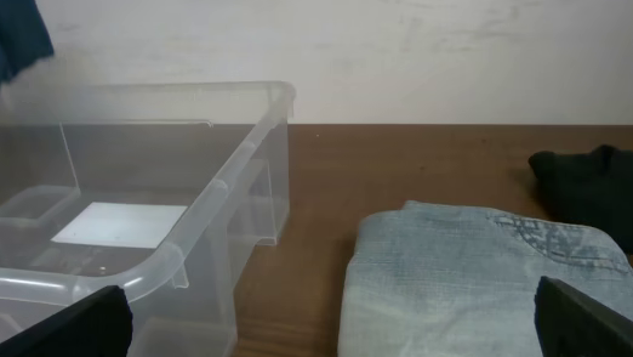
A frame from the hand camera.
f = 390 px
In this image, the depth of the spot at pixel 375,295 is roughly 0.273 m.
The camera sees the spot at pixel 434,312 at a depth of 0.257 m.
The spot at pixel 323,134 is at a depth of 0.608 m.
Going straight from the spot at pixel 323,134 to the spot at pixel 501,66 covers 0.274 m.
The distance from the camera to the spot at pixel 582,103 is 0.558 m.
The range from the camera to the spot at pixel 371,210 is 0.430 m.
